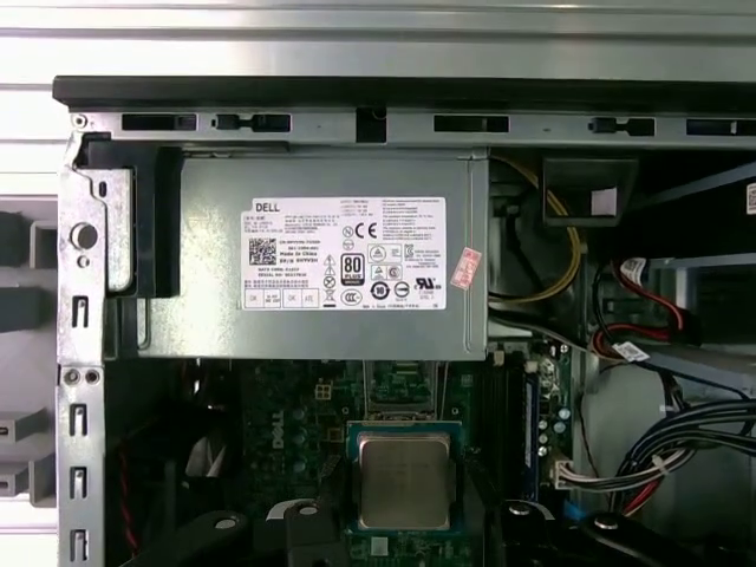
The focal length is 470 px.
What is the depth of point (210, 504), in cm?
22.2
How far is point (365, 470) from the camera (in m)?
0.151
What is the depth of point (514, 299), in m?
0.284
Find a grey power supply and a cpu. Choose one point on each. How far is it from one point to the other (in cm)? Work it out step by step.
Grey power supply: at (313, 254), depth ≈ 17.7 cm
Cpu: at (403, 476), depth ≈ 15.1 cm
Difference in the image plane ≈ 8.1 cm
Depth difference = 17.7 − 15.1 = 2.6 cm
Distance = √(difference in the image plane² + depth difference²) = √(8.1² + 2.6²) = 8.5 cm
